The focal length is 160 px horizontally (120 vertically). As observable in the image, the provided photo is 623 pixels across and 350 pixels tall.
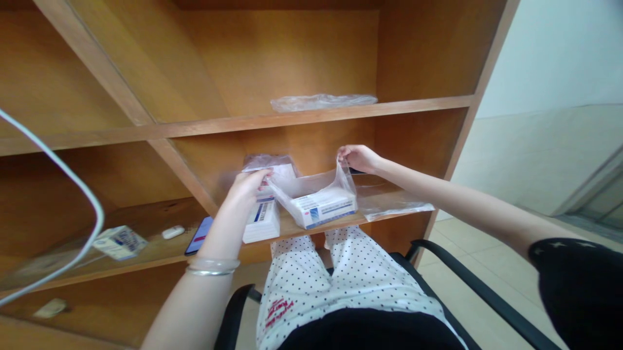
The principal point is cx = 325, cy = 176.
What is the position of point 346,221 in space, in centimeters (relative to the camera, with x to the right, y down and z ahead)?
(5.5, 15.3, 40.9)

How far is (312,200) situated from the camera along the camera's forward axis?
398 mm

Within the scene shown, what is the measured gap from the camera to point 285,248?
19.63 inches

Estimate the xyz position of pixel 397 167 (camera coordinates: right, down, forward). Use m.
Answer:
(0.138, -0.023, 0.299)

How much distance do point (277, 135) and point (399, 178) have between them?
47.3 cm

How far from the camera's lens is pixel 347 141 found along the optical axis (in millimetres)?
654

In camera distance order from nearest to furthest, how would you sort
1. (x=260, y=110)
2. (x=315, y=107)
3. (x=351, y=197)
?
1. (x=315, y=107)
2. (x=351, y=197)
3. (x=260, y=110)

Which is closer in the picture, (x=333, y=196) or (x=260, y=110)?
(x=333, y=196)

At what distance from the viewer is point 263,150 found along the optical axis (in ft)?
1.949

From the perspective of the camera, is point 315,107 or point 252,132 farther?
point 252,132

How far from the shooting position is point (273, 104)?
343 millimetres

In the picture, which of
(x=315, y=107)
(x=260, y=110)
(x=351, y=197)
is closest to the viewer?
(x=315, y=107)

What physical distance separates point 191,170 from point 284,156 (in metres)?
0.335

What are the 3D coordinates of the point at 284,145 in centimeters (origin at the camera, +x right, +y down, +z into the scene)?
(-15.5, -16.3, 60.7)

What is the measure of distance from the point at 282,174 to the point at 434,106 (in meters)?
0.425

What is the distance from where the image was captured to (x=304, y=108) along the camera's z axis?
1.106 feet

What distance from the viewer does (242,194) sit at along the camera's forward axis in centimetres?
25.0

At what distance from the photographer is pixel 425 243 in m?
0.411

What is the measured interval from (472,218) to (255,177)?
34.9 centimetres

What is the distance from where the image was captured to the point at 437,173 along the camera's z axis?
0.401m

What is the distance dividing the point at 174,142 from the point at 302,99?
244 mm

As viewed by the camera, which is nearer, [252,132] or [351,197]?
[351,197]

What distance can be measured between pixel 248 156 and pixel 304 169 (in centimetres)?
22.5
